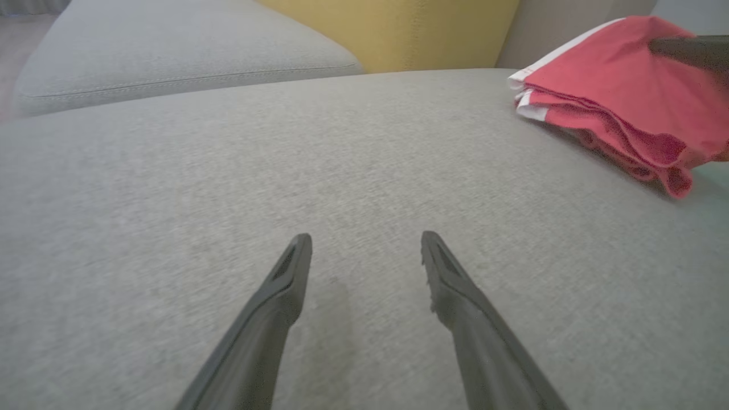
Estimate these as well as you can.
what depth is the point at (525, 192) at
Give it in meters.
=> 0.171
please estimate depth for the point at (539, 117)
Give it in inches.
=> 9.3
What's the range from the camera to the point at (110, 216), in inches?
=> 4.8
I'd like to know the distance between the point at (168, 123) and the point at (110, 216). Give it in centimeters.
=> 9.7
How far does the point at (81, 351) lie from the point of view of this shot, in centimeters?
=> 8.3
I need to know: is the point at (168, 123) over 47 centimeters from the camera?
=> Nope
